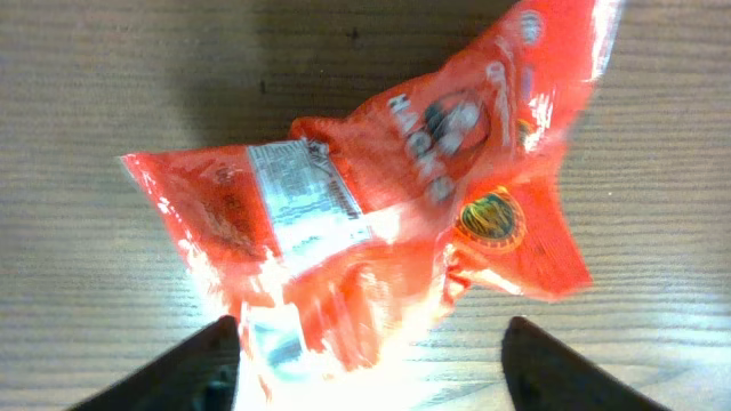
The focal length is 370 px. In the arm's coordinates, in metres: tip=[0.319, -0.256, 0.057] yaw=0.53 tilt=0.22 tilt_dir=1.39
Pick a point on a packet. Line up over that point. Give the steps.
Packet: pixel (340, 224)
Going straight down, the gripper lands at: (355, 294)
Offset right in the image ≈ -0.005 m
Offset up in the image ≈ 0.024 m
Image right, in the arm's axes = (cos(yaw), sin(yaw)) = (cos(0.53), sin(0.53)) = (0.863, 0.506)
Image up, in the arm's axes = (-sin(yaw), cos(yaw)) = (-0.506, 0.863)
Move = offset right × image right + offset up × image up = -0.005 × (0.863, 0.506) + 0.024 × (-0.506, 0.863) = (-0.016, 0.018) m
Goal = tip + move = (0.319, -0.256) + (-0.016, 0.018) = (0.303, -0.238) m
Length of the move = √((-0.016)² + 0.018²) = 0.024 m
Lined up before moving (within 0.02 m)? 0.024 ≥ 0.02, so no
